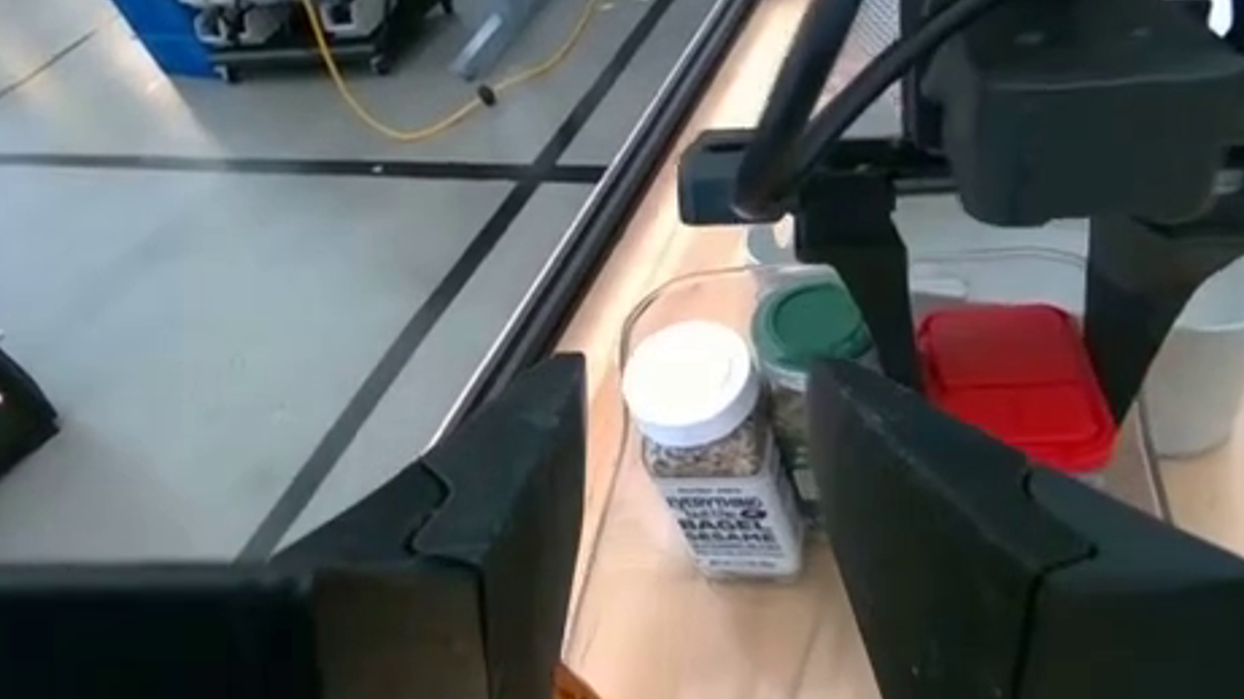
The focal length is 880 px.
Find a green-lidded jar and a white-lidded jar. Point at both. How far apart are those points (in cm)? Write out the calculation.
Green-lidded jar: pixel (810, 325), depth ≈ 29.3 cm
White-lidded jar: pixel (689, 376), depth ≈ 29.3 cm
Gap across the image ≈ 4.4 cm
Depth gap = 29.3 - 29.3 = 0.0 cm
Total distance = sqrt(gap across the image^2 + depth gap^2) = sqrt(4.4^2 + 0.0^2) = 4.4 cm
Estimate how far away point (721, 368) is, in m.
0.291
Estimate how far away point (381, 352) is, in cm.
193.5
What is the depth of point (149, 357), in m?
2.189
